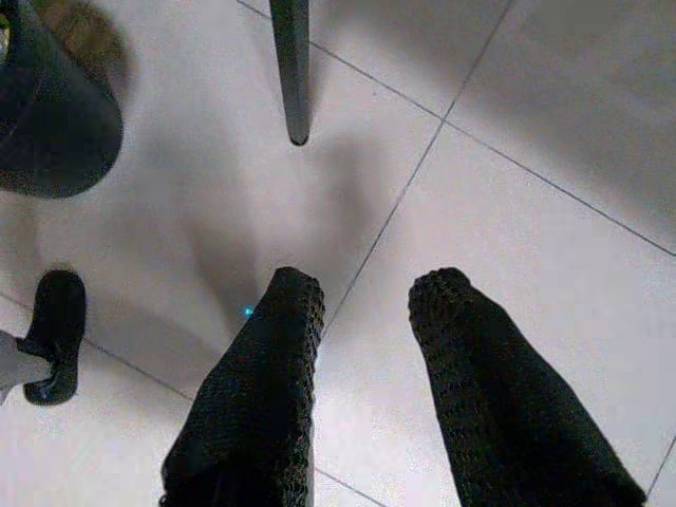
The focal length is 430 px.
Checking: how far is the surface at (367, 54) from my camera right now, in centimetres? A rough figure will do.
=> Around 63 cm.
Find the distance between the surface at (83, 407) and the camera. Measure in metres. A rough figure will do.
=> Around 0.58 m.
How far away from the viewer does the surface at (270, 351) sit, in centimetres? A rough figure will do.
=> Around 7 cm.
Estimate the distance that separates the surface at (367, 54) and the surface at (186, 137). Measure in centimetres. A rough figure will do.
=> Around 29 cm.
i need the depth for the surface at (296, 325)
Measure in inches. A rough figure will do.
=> Around 3 in.
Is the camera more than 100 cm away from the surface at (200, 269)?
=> No.
